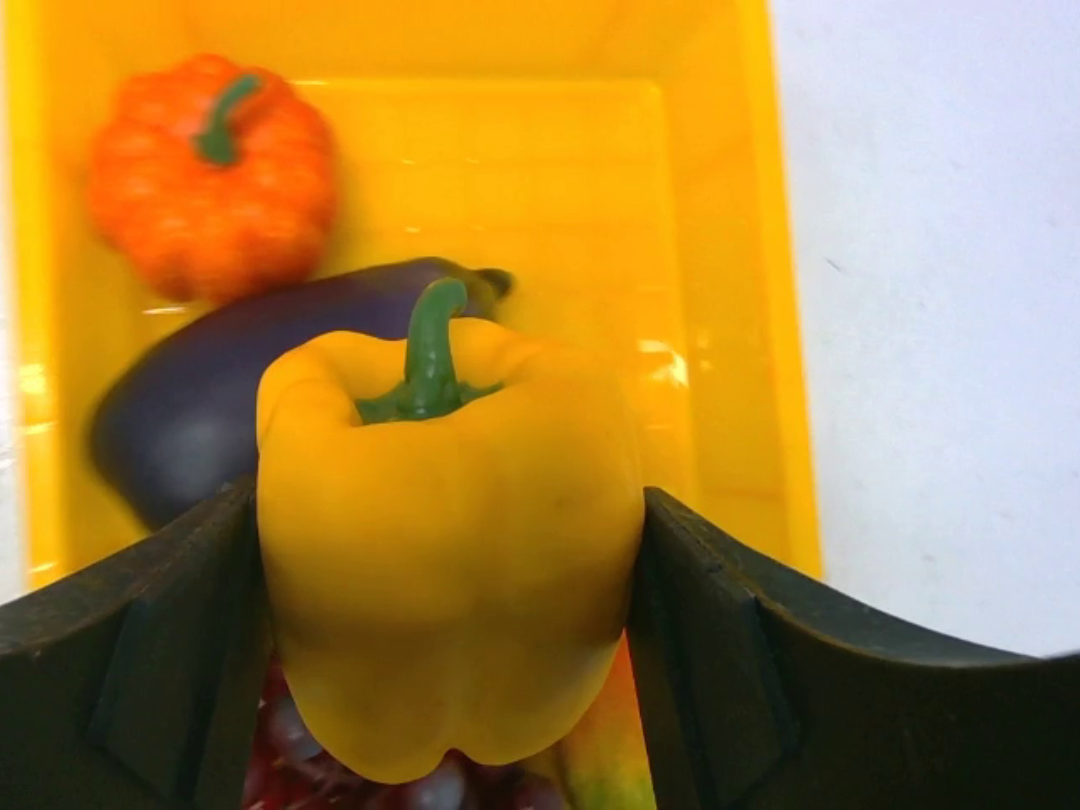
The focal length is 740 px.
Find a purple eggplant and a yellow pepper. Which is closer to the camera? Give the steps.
Purple eggplant: at (174, 417), depth: about 20.4 cm
Yellow pepper: at (453, 496), depth: about 10.5 cm
Compare the depths: 10.5 < 20.4
Closer to the camera: yellow pepper
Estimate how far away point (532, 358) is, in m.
0.13
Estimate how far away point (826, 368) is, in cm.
31.6
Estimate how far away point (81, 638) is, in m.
0.07
